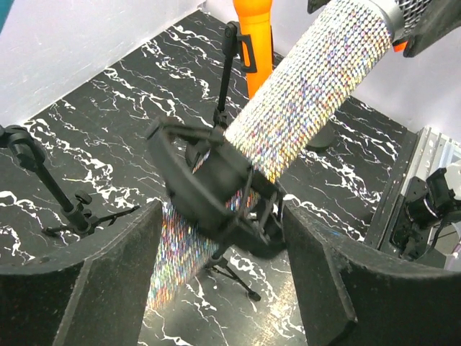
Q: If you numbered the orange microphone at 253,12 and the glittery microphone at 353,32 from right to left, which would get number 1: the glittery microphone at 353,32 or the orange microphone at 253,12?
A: The glittery microphone.
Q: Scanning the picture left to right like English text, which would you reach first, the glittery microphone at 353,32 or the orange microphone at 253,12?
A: The orange microphone.
